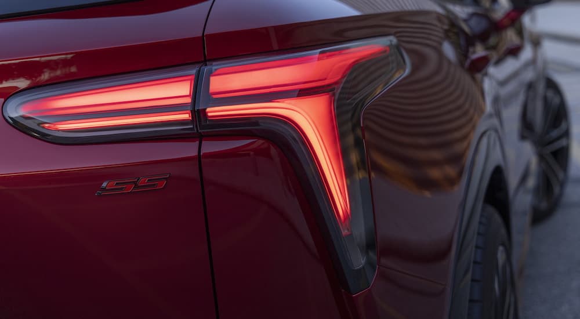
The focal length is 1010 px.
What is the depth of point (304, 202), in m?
1.898
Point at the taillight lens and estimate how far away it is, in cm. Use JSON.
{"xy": [312, 126], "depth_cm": 189.5}
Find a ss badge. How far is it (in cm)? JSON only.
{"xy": [134, 184], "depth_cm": 187.0}
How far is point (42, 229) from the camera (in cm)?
189.2
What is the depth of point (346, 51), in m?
1.959
